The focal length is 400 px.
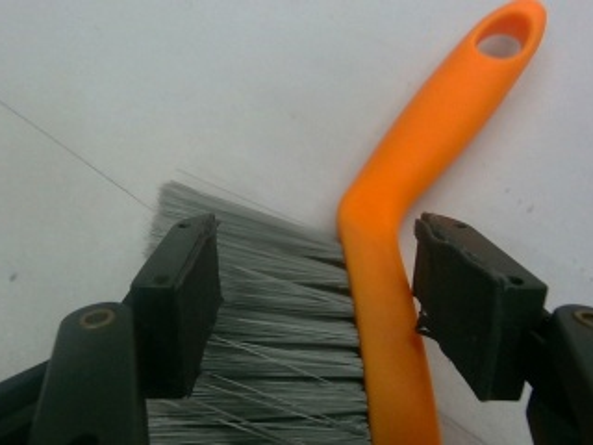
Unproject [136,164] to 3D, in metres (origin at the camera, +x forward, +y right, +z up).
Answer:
(0.151, -0.061, 0.022)

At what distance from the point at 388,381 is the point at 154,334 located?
0.056 metres

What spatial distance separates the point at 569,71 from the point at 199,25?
15.0cm

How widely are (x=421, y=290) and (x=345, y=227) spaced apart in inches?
1.17

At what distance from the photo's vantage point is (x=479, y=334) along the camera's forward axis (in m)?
0.073

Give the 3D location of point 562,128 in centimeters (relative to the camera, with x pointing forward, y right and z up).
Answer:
(14.4, 9.3, 3.3)

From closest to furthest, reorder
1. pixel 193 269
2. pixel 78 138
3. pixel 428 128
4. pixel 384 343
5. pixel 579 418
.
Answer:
pixel 579 418 → pixel 193 269 → pixel 384 343 → pixel 428 128 → pixel 78 138

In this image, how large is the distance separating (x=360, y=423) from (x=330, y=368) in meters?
0.014

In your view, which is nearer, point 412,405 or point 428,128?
point 412,405

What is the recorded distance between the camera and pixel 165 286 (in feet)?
0.220

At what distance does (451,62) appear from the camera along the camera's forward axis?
0.479 feet

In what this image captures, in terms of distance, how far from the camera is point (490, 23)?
0.150 m

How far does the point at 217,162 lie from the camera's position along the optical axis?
14.9cm

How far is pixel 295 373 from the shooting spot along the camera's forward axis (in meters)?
0.099

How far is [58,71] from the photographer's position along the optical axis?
0.563 feet

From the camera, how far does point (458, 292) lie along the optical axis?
79 mm

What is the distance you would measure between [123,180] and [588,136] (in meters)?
0.167

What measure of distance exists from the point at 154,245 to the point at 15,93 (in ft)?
0.331

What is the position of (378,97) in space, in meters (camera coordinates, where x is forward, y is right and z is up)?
(0.155, 0.031, 0.048)

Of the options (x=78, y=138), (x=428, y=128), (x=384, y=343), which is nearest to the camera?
(x=384, y=343)

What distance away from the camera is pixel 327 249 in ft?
0.383

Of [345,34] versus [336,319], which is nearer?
[336,319]

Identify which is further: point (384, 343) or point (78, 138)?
point (78, 138)
